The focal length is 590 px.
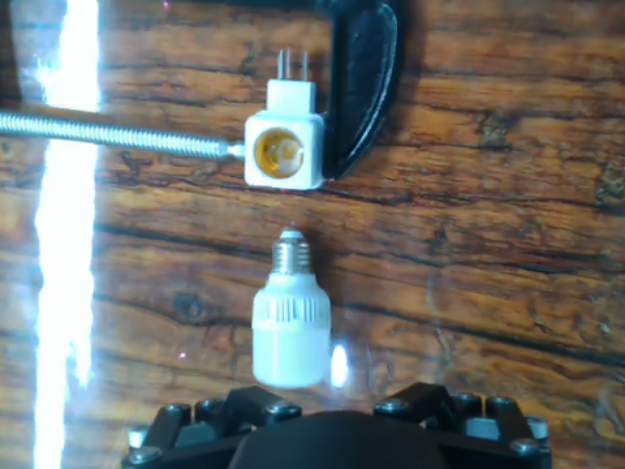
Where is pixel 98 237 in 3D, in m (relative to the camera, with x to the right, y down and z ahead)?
(-0.147, 0.002, 0.417)

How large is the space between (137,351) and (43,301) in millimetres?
76

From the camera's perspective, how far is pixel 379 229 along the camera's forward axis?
381 mm

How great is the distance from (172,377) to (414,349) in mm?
176

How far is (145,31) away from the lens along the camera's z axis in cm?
37.6

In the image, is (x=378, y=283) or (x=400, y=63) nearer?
(x=400, y=63)

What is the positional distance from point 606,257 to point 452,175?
10.9cm

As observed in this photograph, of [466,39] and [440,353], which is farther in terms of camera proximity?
[440,353]

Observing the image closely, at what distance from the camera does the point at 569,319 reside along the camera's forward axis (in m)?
0.37

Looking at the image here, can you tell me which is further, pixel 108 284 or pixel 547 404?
pixel 108 284

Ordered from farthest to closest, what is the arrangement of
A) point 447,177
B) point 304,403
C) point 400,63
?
1. point 304,403
2. point 447,177
3. point 400,63

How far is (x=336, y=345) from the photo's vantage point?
40.6cm

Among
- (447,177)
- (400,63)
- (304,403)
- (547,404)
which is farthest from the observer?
(304,403)

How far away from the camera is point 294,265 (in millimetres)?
367

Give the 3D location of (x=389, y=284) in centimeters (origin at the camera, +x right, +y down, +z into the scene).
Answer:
(5.2, 3.3, 38.9)

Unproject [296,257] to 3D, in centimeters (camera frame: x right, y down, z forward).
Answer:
(-1.0, 1.4, 36.7)

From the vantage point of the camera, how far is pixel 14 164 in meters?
0.41

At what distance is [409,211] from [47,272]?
25.8 cm

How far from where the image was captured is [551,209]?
35.9 cm

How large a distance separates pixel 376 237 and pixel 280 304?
7.8 cm

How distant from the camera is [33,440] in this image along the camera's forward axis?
46.7 cm

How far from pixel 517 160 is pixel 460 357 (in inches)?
5.36

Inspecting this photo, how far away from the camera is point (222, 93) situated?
1.238ft
